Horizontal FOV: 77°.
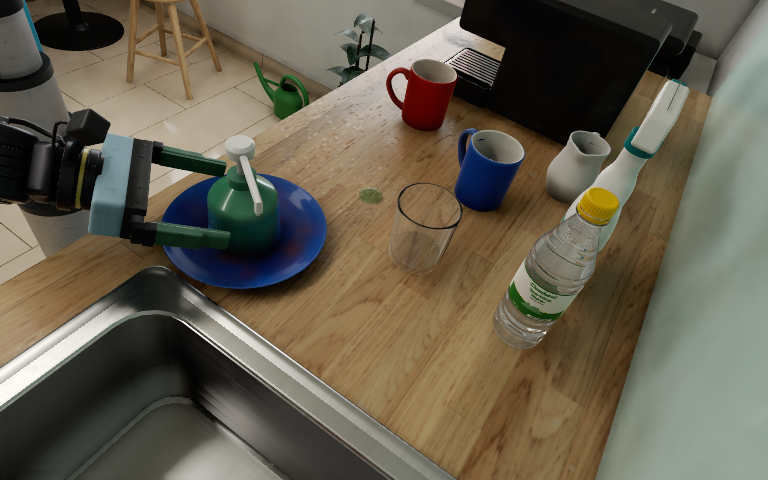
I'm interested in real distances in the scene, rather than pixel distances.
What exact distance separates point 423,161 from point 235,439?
1.602 feet

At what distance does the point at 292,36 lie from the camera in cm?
240.3

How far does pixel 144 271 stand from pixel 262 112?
6.362 ft

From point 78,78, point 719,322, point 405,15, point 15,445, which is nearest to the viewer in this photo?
point 719,322

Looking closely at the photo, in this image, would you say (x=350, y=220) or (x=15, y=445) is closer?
(x=15, y=445)

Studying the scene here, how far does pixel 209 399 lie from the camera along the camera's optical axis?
604 mm

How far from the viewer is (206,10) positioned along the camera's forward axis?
2633 mm

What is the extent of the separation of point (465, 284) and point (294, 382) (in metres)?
0.25

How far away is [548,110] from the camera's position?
0.84 metres

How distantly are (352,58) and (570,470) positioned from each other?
1.65 metres

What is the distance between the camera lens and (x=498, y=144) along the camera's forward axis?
720 millimetres

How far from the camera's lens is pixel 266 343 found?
20.39 inches

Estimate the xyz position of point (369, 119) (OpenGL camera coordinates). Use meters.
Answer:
(-0.025, 0.210, -0.843)

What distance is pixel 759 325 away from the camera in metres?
0.35

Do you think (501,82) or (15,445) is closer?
(15,445)

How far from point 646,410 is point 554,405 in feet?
0.32

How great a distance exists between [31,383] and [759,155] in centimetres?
81.3

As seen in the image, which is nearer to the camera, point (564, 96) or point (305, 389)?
point (305, 389)

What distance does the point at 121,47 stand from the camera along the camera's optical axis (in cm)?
253.0

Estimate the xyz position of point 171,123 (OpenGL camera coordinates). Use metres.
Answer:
(-0.956, 0.524, -2.179)

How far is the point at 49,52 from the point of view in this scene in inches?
94.16

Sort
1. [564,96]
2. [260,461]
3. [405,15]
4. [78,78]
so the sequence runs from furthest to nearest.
1. [78,78]
2. [405,15]
3. [564,96]
4. [260,461]

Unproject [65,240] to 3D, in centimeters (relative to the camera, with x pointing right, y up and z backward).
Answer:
(-66.6, -0.1, -101.3)
